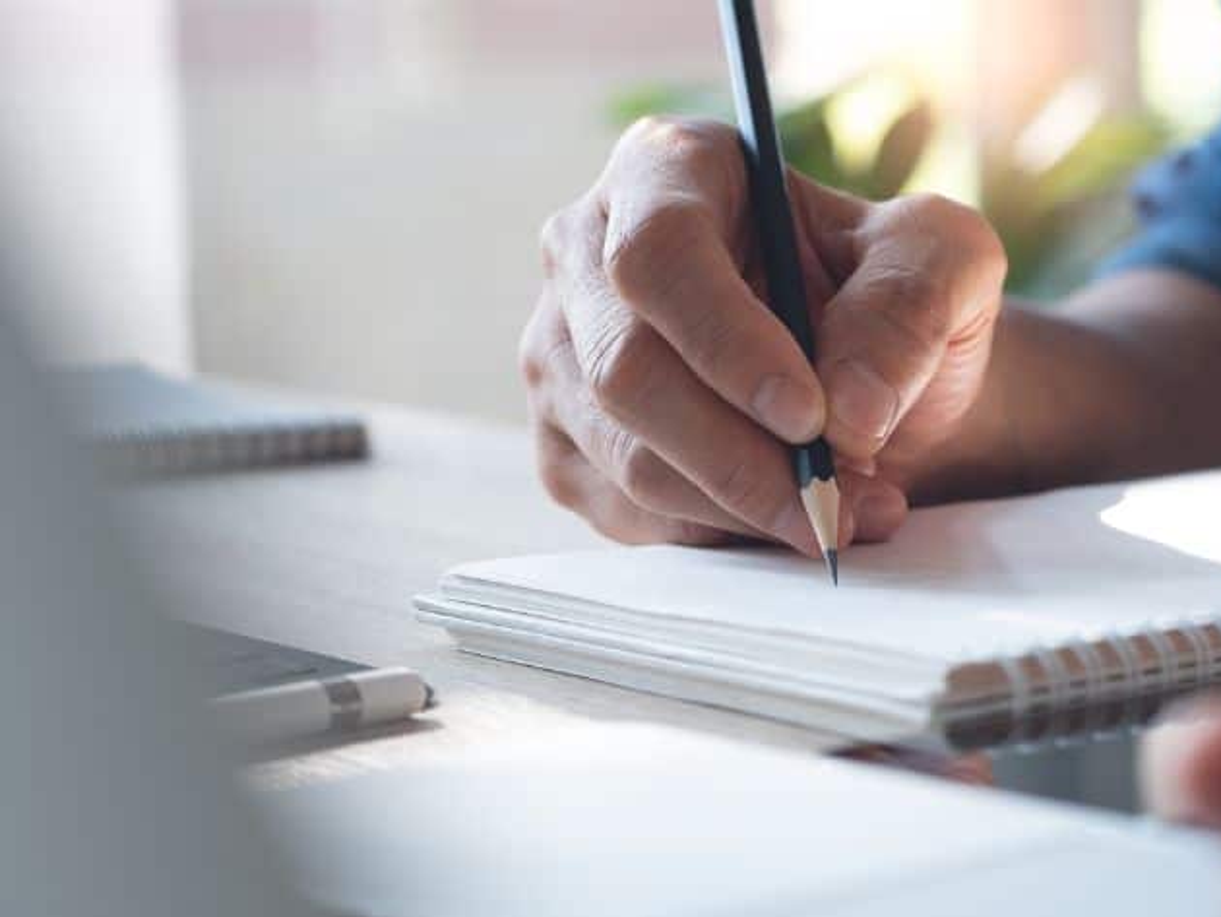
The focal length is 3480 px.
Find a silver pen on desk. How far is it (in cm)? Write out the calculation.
Pixel: (324, 706)
Edges: (218, 720), (435, 693)
Apparent span = √((435 − 218)² + (720 − 693)²) = 219 px
Real span ≈ 3.6 cm
Distance from the camera = focal length × real span / apparent span = 3480 × 3.6 / 219 = 57.2 cm
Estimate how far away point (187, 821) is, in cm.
33.5
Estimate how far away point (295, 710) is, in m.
0.563
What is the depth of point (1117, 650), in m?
0.562
